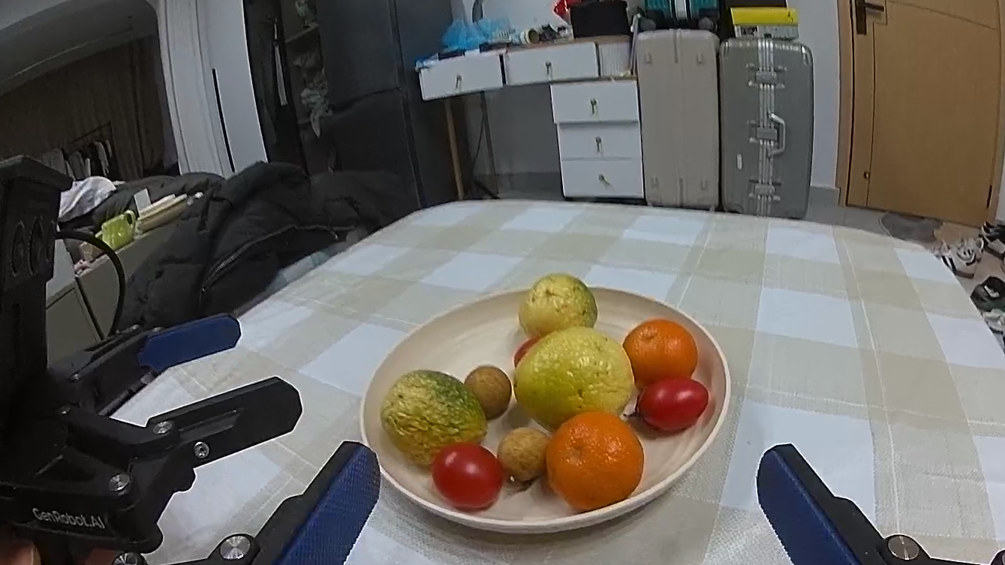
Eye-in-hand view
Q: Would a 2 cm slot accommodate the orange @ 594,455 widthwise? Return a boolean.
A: false
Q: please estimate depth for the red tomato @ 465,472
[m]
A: 0.185 m
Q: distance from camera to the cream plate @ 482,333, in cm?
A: 32.1 cm
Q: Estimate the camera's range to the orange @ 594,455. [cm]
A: 17.4 cm
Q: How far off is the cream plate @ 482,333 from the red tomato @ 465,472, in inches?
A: 5.8 in
